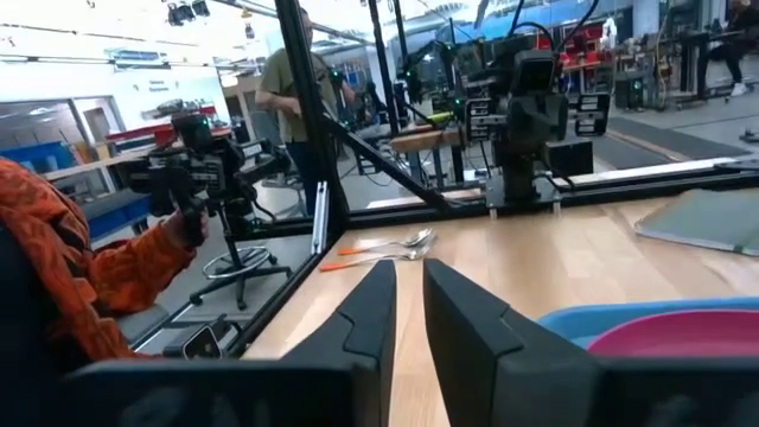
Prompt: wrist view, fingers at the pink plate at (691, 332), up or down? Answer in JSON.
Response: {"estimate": "down"}

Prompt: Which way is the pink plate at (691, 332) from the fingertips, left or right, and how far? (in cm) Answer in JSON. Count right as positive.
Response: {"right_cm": 23.7}

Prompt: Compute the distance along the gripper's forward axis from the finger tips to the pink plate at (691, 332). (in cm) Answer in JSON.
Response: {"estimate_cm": 15.5}

